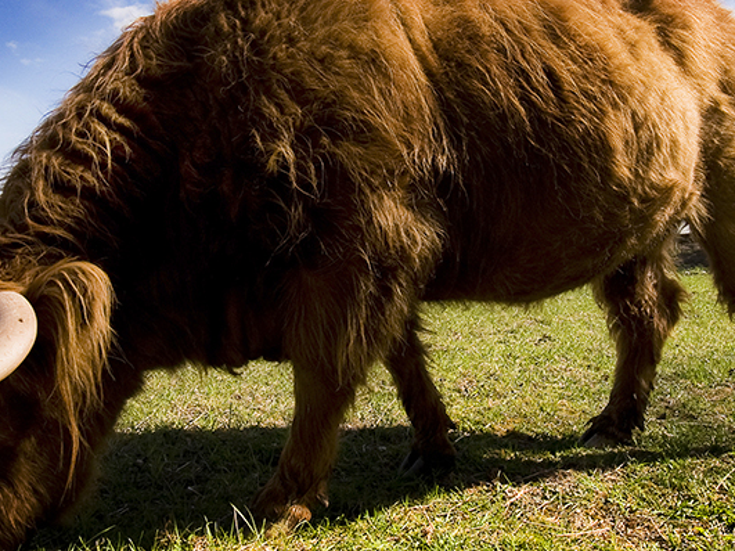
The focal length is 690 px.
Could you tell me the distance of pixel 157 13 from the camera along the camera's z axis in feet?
9.28

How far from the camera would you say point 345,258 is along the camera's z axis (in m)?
2.55

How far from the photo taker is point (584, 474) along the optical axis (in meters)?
3.46

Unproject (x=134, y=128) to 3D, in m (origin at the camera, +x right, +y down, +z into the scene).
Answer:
(-0.86, -0.54, 2.46)

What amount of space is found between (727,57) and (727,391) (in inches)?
95.0

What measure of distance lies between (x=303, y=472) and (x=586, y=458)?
1.71 meters

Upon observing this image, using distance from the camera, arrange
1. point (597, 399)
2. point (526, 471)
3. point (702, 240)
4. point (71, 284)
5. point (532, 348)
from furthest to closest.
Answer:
point (532, 348), point (597, 399), point (702, 240), point (526, 471), point (71, 284)

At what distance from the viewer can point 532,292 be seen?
3430 mm

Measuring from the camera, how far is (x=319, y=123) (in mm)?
2537

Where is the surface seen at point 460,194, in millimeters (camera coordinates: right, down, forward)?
(382, -344, 2973)

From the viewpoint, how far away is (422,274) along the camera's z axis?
9.27 feet

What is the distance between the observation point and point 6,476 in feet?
7.22

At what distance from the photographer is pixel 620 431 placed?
13.6ft

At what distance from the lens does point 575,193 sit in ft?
10.3

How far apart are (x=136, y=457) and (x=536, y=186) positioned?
240 centimetres

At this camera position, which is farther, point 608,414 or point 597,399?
point 597,399

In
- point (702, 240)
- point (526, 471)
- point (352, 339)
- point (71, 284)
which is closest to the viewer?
point (71, 284)

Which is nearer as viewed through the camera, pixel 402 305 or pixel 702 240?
pixel 402 305

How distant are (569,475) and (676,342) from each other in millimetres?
4462

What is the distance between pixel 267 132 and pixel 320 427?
1163mm

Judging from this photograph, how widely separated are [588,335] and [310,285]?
592cm

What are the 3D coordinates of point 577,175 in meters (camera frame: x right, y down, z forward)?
(0.90, -0.44, 3.11)

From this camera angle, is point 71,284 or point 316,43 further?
point 316,43
